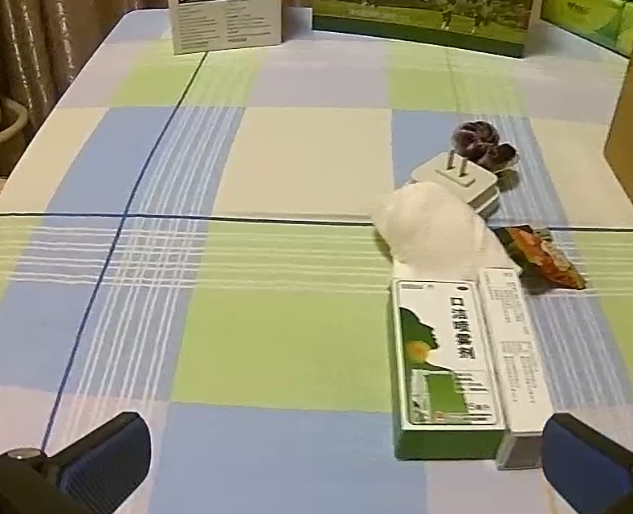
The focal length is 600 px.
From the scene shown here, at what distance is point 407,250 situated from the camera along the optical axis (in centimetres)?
39.9

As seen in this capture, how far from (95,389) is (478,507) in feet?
0.761

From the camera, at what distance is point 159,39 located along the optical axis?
2.297ft

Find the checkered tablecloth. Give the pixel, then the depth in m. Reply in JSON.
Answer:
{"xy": [235, 261], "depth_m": 0.428}

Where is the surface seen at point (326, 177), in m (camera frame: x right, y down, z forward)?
(0.008, -0.067, 0.500)

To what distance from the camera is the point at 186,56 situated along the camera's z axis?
664mm

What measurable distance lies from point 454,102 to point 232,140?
0.234 metres

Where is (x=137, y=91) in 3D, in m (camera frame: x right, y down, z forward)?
(-0.192, -0.177, 0.606)

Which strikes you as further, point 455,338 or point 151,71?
point 151,71

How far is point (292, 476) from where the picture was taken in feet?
0.997

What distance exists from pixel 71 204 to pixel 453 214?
0.307m

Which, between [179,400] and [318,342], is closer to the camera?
[179,400]

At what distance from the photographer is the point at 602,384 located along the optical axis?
0.345 metres

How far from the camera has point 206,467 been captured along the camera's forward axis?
1.004ft

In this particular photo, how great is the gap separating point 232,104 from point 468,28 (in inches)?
12.13

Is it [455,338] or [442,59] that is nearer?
[455,338]

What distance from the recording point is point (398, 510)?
28.8cm

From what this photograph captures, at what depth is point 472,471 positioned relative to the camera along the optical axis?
0.304m
